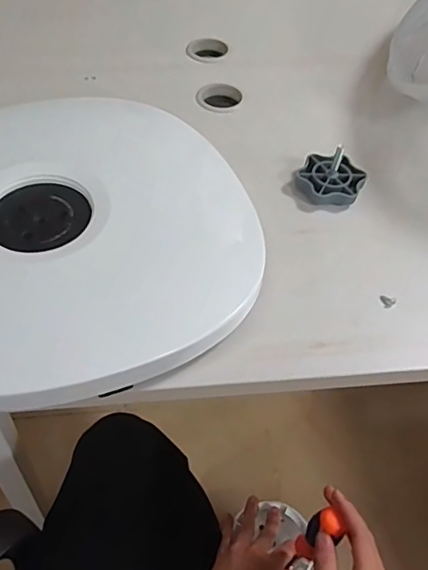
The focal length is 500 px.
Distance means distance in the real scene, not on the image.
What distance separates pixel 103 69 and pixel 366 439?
3.098ft

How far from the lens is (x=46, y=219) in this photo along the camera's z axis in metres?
0.502

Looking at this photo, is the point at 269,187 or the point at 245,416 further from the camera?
the point at 245,416

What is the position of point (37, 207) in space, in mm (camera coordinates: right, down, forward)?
(-183, -79, 510)

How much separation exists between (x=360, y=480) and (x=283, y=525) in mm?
559

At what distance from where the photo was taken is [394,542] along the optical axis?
104.4cm

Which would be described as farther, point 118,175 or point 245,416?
point 245,416

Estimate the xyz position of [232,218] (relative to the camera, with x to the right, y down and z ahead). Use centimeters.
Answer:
(1.7, -6.6, 52.7)

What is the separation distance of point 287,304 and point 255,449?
2.467 ft

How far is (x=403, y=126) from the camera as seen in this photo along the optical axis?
69.5cm

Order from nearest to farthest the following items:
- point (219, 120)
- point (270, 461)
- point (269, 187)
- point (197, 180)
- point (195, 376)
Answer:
point (195, 376) < point (197, 180) < point (269, 187) < point (219, 120) < point (270, 461)

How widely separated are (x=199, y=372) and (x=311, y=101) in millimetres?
444

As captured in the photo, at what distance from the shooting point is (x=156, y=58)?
763mm

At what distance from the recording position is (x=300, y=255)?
540 mm

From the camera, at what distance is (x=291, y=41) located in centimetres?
81.0

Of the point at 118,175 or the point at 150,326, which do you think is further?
the point at 118,175

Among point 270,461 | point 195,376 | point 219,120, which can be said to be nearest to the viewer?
point 195,376

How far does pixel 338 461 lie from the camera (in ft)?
3.773

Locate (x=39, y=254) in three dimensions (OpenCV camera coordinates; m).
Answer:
(-0.164, -0.028, 0.461)

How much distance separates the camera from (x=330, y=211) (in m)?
0.592

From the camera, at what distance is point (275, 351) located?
47.1 centimetres

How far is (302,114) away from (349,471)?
0.804 meters

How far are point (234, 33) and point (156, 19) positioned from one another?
12.8 centimetres
